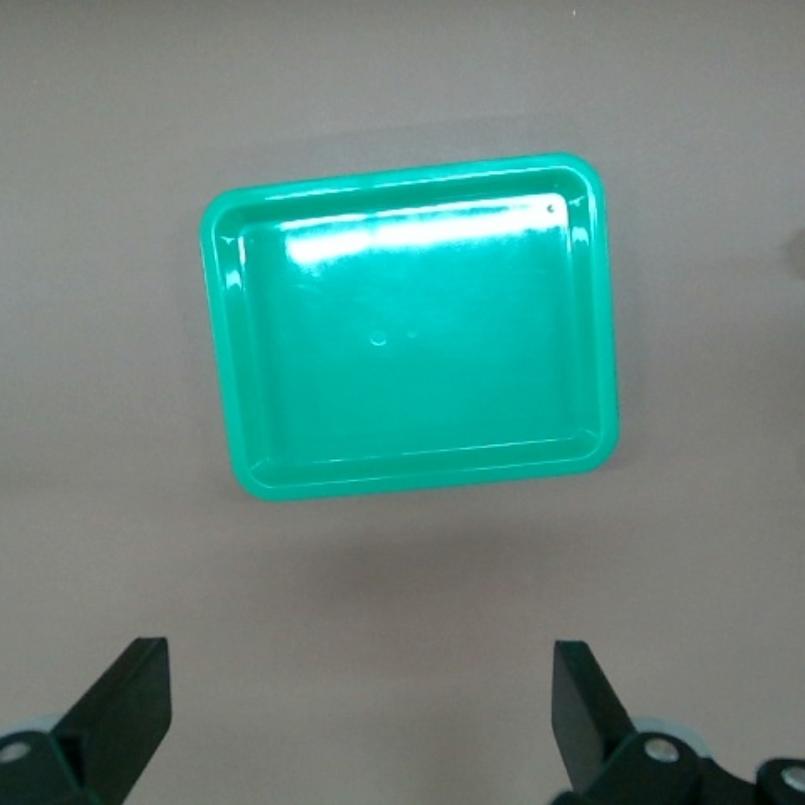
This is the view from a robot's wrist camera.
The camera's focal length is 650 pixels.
In the end effector's own frame, reaching the green tray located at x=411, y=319 takes a move of 1.6 cm right, 10.5 cm up and 41.5 cm forward.
